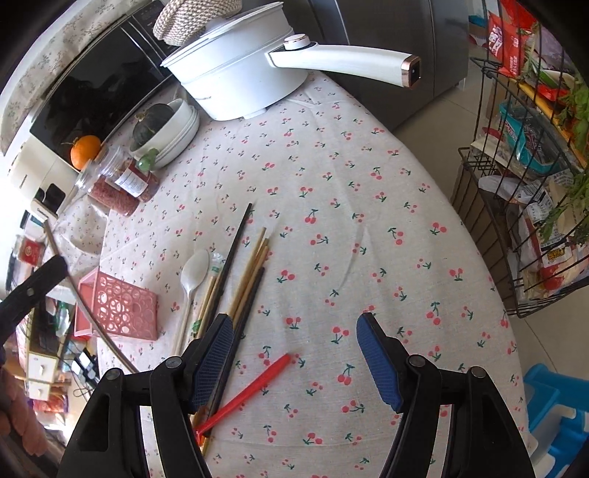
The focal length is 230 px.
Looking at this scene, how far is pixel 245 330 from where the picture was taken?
206mm

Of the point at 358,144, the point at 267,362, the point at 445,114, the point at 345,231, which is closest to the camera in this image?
the point at 267,362

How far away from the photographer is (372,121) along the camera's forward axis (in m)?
0.249

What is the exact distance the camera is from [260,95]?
29.1 centimetres

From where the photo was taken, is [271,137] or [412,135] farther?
[412,135]

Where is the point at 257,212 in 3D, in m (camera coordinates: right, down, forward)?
(-0.044, -0.052, 0.253)

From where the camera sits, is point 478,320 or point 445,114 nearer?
point 478,320

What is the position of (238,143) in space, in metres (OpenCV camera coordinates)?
(-0.091, -0.182, 0.317)

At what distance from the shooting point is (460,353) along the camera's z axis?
0.132 metres

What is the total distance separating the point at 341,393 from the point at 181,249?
25.6 cm

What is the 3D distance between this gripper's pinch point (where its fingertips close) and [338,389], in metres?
0.082

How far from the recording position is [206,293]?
23.5 centimetres

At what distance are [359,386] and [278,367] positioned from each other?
0.071m

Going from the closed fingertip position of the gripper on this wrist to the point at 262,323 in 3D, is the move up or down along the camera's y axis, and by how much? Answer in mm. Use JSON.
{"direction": "down", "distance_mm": 24}

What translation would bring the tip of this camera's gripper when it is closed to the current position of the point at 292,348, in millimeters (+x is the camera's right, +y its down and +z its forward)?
(-4, 42, 56)

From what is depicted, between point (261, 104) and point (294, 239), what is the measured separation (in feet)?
0.834

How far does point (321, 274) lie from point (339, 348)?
0.222 feet

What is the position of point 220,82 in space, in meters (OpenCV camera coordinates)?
(-0.114, -0.265, 0.251)

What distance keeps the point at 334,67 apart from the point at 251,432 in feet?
1.303

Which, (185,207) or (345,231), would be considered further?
(185,207)

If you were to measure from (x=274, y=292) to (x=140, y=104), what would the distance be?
60.3cm

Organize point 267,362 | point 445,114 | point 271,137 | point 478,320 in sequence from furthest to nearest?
1. point 445,114
2. point 271,137
3. point 267,362
4. point 478,320

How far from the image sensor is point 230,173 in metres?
0.295

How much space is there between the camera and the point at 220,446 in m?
0.165

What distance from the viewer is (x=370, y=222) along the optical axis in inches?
7.98

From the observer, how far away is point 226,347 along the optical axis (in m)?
0.103

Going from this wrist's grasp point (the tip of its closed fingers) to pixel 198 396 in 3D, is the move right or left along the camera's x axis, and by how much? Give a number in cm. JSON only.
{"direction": "left", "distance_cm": 3.6}
